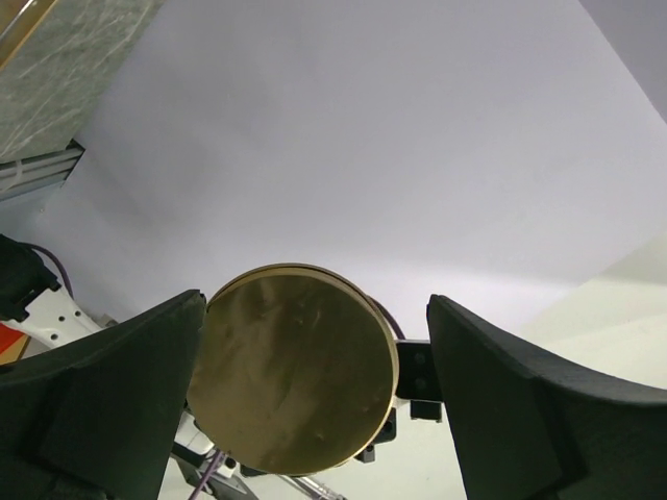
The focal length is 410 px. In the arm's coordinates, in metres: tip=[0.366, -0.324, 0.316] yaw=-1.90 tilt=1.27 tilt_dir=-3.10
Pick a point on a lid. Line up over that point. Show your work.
Lid: at (292, 365)
Where the gripper would land: (315, 301)
Gap right in the picture ≈ -0.027 m
Gap up in the picture ≈ 0.001 m
Picture right, in the arm's axes = (cos(yaw), sin(yaw)) = (cos(-1.90), sin(-1.90)) = (-0.323, -0.946)
Picture up, in the arm's axes = (-sin(yaw), cos(yaw)) = (0.946, -0.323)
Move = gap right × picture right + gap up × picture up = -0.027 × (-0.323, -0.946) + 0.001 × (0.946, -0.323) = (0.010, 0.025) m
New position = tip + move = (0.366, -0.324) + (0.010, 0.025) = (0.376, -0.299) m
Distance to move = √(0.010² + 0.025²) = 0.027 m
Lined up before moving (within 0.02 m)? 0.027 ≥ 0.02, so no
